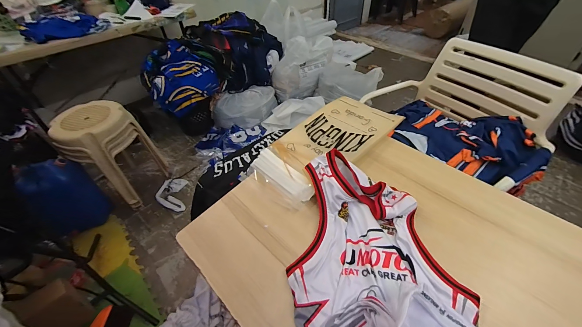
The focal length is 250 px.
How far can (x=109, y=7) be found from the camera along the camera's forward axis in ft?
5.548

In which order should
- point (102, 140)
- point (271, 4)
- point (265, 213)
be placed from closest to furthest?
1. point (265, 213)
2. point (102, 140)
3. point (271, 4)

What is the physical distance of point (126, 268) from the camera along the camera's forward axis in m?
1.206

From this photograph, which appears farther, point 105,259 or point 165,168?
point 165,168

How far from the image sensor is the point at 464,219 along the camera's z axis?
1.817ft

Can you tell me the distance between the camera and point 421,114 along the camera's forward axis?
978 millimetres

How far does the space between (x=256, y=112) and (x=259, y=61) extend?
395mm

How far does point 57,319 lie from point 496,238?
1.301 m

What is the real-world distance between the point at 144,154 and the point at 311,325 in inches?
69.52

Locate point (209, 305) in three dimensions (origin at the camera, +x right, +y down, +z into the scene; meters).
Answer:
(-0.329, 0.573, 1.016)

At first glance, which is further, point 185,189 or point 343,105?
point 185,189

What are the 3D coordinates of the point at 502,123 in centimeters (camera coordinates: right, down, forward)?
(71.9, -13.6, 85.6)

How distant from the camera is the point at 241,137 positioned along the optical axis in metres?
1.799

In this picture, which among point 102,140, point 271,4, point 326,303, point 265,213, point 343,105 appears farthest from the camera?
point 271,4

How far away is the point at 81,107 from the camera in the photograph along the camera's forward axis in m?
1.253

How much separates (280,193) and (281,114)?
1258mm

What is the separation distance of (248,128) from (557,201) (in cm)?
190.8

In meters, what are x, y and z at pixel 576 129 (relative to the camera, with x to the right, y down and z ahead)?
(1.806, -0.213, 1.593)

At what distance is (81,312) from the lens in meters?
0.907

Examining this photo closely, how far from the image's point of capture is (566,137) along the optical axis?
1.659 metres

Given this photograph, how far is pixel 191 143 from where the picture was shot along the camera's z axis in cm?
188.7

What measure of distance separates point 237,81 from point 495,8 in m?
1.548
